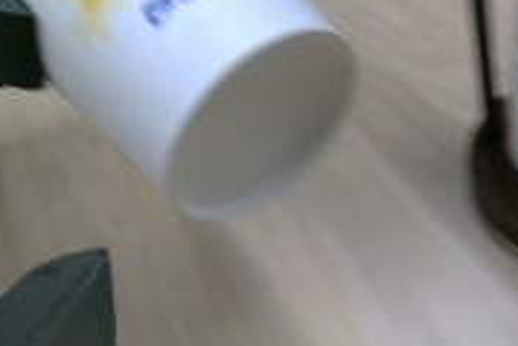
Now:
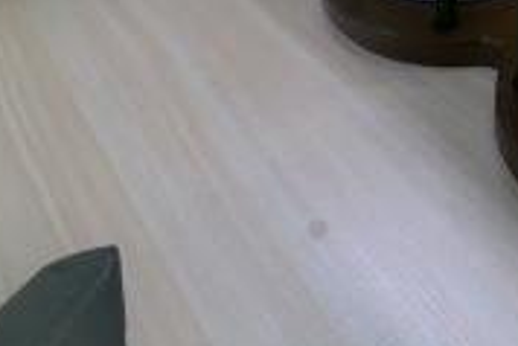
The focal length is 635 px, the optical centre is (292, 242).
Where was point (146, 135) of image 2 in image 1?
[291, 312]
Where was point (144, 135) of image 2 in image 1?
[288, 311]
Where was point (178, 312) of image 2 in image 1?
out of view
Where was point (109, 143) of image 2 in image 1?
[254, 316]
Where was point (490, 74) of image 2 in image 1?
out of view
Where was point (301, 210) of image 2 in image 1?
out of view
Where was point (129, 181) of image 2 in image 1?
out of view
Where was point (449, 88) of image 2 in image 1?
out of view
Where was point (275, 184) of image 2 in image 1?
out of view
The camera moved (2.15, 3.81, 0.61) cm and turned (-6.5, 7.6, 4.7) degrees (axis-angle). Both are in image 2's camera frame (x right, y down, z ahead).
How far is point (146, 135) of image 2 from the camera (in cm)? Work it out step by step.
Same point in image 1: (291, 312)
Lens distortion: small
Without the rotation = (291, 312) rotated by (6.5, -7.6, -4.7) degrees = (209, 243)
Disparity in y = 243 - 135 = 108 px
Pixels from centre = 243 - 242 = 1 px
Depth = (focal length * move down - pixels from centre * move ahead) / disparity = (635 * 3.81 - 1 * 0.61) / 108 = (2419.35 - 0.61) / 108 = 2418.74 / 108 = 22.4 cm
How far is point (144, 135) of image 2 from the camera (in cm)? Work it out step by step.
Same point in image 1: (288, 311)
Lens distortion: small
Without the rotation = (288, 311) rotated by (6.5, -7.6, -4.7) degrees = (206, 243)
Disparity in y = 243 - 135 = 108 px
Pixels from centre = 243 - 242 = 1 px
Depth = (focal length * move down - pixels from centre * move ahead) / disparity = (635 * 3.81 - 1 * 0.61) / 108 = (2419.35 - 0.61) / 108 = 2418.74 / 108 = 22.4 cm
